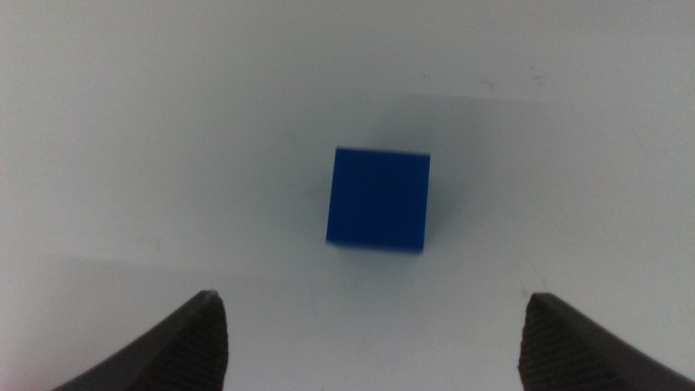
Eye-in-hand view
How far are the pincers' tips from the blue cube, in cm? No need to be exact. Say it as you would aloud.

fourteen centimetres

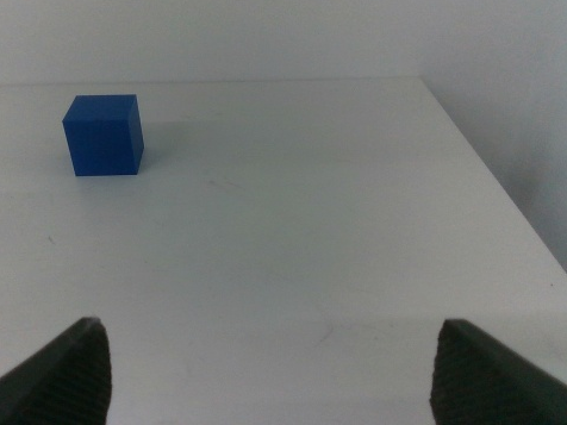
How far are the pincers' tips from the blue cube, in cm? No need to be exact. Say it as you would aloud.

thirty-five centimetres

